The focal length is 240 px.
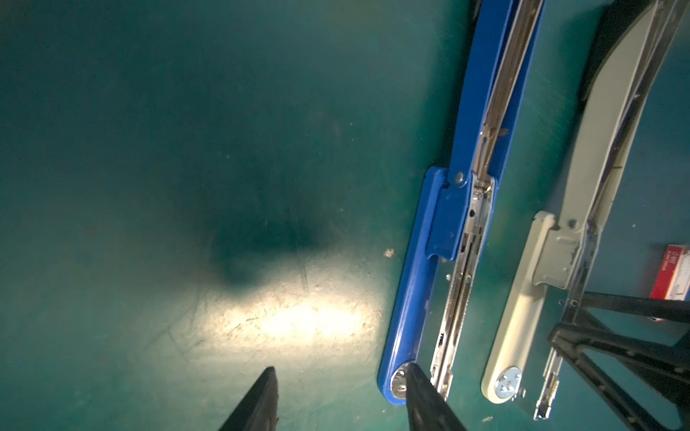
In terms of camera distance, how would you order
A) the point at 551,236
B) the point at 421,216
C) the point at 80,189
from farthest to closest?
the point at 551,236 → the point at 421,216 → the point at 80,189

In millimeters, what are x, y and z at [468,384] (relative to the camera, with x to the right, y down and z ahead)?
(109, 115, 203)

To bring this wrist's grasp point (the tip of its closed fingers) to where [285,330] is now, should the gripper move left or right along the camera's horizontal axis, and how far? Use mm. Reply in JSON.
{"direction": "left", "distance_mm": 31}

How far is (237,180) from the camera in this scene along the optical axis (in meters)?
0.118

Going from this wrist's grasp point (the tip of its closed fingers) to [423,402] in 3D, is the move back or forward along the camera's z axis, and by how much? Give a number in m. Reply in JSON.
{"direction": "back", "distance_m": 0.021}

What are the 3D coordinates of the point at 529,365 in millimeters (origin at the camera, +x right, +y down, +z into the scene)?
(150, 93, 189)

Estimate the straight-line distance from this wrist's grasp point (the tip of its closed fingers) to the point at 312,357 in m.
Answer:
0.063

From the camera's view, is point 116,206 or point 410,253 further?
point 410,253

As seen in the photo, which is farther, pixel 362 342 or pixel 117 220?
pixel 362 342

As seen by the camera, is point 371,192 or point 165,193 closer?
point 165,193

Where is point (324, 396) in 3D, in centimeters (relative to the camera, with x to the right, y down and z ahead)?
(-1.0, 9.8, 16.1)

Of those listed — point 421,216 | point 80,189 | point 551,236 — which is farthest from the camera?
point 551,236

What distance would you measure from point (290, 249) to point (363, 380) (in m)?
0.103

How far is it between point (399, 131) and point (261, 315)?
0.124 meters

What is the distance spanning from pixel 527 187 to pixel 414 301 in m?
0.117

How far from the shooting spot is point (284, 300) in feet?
0.455

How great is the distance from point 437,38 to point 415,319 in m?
0.153

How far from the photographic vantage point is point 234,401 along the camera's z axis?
0.143 meters

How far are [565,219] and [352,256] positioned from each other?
152 mm

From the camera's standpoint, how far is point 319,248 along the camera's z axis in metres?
0.138

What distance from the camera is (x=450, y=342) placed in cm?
14.5

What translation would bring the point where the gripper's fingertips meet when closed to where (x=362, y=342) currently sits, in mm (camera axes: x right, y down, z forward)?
(16, 14, 67)

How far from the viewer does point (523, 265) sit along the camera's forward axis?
186mm

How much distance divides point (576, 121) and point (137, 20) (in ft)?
0.863

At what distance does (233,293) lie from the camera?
5.09 inches

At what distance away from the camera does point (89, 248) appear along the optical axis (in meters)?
0.107

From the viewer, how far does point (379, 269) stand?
153 millimetres
